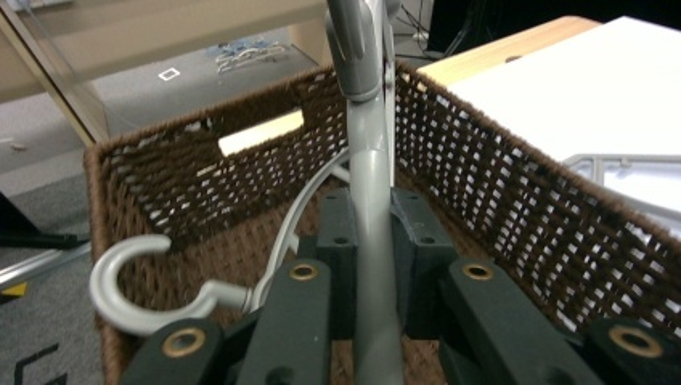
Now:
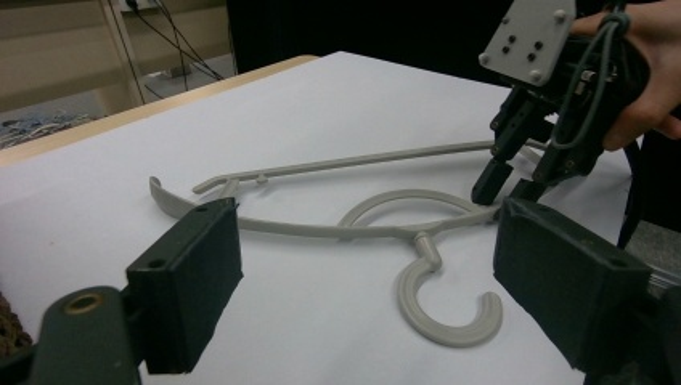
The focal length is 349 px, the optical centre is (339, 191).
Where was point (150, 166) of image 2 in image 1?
hidden
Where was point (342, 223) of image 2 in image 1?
out of view
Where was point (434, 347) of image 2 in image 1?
out of view
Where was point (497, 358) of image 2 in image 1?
out of view
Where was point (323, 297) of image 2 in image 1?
out of view
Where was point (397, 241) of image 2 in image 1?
out of view
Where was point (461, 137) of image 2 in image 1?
out of view
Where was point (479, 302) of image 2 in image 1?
out of view
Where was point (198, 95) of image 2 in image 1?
[483, 57]
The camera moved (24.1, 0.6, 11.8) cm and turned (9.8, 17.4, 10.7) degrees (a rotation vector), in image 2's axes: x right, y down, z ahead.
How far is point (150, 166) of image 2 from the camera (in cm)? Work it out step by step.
Same point in image 1: hidden, so can't triangulate
Depth ≈ 34.9 cm
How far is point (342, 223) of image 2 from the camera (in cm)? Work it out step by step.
Same point in image 1: out of view, so can't triangulate
Depth ≈ 27.2 cm
